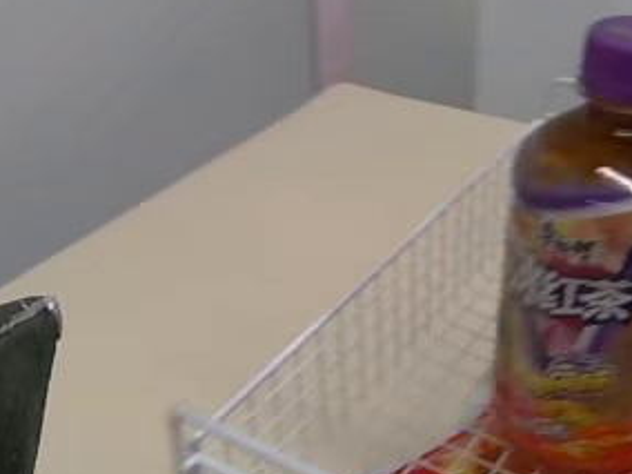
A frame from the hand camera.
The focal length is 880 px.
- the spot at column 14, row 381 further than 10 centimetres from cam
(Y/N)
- N
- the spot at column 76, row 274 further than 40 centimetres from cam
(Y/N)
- Y
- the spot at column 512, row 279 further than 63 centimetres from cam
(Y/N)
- N
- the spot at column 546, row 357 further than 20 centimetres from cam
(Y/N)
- Y
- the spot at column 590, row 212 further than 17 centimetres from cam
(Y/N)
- Y
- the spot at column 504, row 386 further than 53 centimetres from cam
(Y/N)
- N
